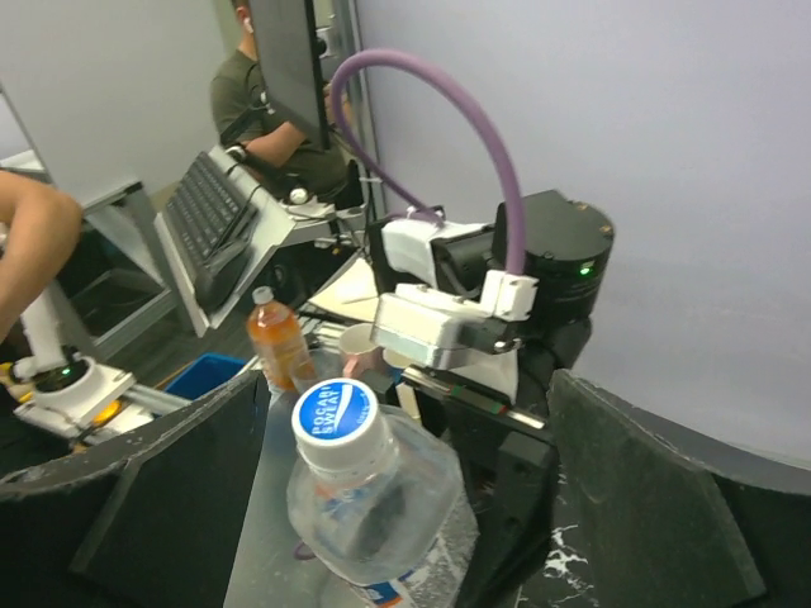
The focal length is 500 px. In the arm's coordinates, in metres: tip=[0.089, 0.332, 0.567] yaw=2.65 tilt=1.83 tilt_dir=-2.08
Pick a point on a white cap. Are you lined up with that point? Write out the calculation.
White cap: pixel (338, 424)
Going straight down, the gripper lands at: (417, 484)
Error right in the picture ≈ -0.023 m
Error up in the picture ≈ 0.000 m
Picture right, in the arm's axes = (cos(yaw), sin(yaw)) = (cos(2.65), sin(2.65)) = (-0.882, 0.472)
Picture up, in the arm's axes = (-sin(yaw), cos(yaw)) = (-0.472, -0.882)
Move = error right × picture right + error up × picture up = -0.023 × (-0.882, 0.472) + 0.000 × (-0.472, -0.882) = (0.020, -0.011) m
Goal = tip + move = (0.089, 0.332) + (0.020, -0.011) = (0.109, 0.321) m
Length of the move = √(0.020² + (-0.011)²) = 0.023 m
Lined up (within 0.02 m)? 0.023 ≥ 0.02, so no
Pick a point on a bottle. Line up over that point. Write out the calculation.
Bottle: pixel (378, 506)
Going straight down, the gripper lands at: (417, 484)
Error right in the picture ≈ -0.014 m
Error up in the picture ≈ -0.008 m
Picture right, in the arm's axes = (cos(yaw), sin(yaw)) = (cos(2.65), sin(2.65)) = (-0.882, 0.472)
Picture up, in the arm's axes = (-sin(yaw), cos(yaw)) = (-0.472, -0.882)
Move = error right × picture right + error up × picture up = -0.014 × (-0.882, 0.472) + (-0.008) × (-0.472, -0.882) = (0.016, 0.000) m
Goal = tip + move = (0.089, 0.332) + (0.016, 0.000) = (0.105, 0.332) m
Length of the move = √(0.016² + 0.000²) = 0.016 m
Already lined up (within 0.02 m)? 0.016 < 0.02, so yes
